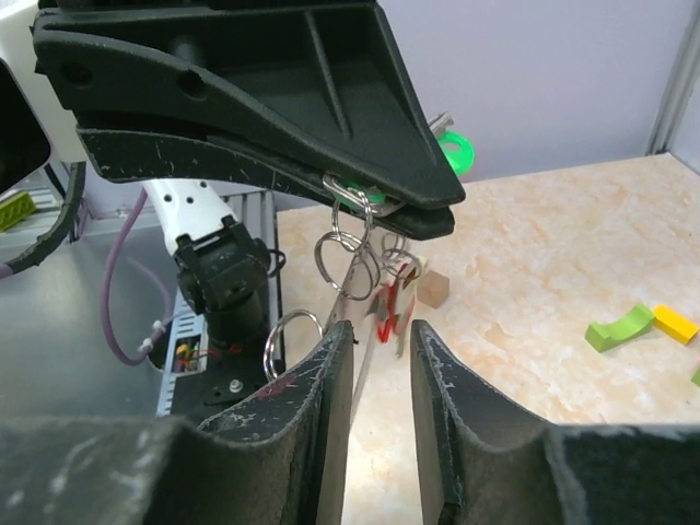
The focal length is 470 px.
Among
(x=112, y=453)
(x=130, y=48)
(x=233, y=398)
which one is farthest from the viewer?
(x=233, y=398)

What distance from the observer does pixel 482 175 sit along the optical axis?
2.783ft

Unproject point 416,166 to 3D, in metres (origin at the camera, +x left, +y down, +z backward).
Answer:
(-0.018, -0.026, -0.130)

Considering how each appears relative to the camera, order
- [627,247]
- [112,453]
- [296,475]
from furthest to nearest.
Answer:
1. [627,247]
2. [296,475]
3. [112,453]

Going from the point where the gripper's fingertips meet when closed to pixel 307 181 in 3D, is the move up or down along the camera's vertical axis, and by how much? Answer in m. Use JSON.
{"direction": "up", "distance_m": 0.046}

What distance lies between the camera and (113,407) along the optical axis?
51.4 cm

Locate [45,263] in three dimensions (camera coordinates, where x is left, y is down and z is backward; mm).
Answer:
(433, 1, -714)

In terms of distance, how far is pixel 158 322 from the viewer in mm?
595

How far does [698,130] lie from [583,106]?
20.5cm

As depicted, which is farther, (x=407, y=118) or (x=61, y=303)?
(x=61, y=303)

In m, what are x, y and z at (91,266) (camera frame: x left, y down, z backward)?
(0.361, 0.005, -0.698)

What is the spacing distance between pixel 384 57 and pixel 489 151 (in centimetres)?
71.9

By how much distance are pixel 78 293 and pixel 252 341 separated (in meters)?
0.273

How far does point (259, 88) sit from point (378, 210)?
5.5cm

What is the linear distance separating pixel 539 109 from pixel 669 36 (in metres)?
0.236

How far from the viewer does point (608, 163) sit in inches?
31.22

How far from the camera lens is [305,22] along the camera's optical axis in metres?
0.148

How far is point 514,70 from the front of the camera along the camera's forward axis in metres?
0.731

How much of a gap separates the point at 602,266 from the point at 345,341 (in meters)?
0.585

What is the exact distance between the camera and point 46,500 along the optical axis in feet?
0.105

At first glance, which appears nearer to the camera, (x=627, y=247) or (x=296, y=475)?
(x=296, y=475)

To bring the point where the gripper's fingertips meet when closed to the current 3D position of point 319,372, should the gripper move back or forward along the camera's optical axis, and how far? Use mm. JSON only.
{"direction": "back", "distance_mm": 48}

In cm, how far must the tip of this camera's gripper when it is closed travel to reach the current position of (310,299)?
47.0

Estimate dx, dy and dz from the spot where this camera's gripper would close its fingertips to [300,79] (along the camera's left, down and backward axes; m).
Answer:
(0.026, -0.079, -0.003)

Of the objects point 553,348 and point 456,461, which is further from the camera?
point 553,348

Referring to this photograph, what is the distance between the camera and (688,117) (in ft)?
2.558

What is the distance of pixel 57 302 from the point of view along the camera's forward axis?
647 mm
